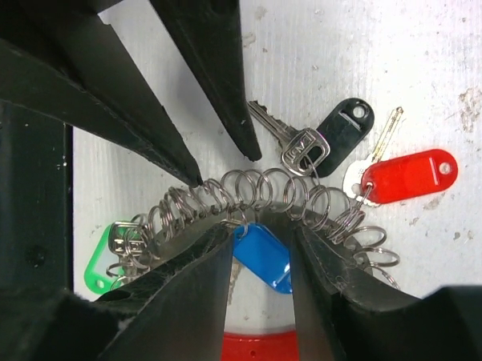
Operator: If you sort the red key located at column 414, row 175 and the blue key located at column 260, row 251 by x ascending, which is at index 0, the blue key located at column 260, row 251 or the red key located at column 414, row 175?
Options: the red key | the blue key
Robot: the blue key
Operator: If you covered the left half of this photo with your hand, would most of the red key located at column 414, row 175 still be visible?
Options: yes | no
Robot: yes
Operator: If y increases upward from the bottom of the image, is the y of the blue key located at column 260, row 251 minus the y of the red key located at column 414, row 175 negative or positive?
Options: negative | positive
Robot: negative
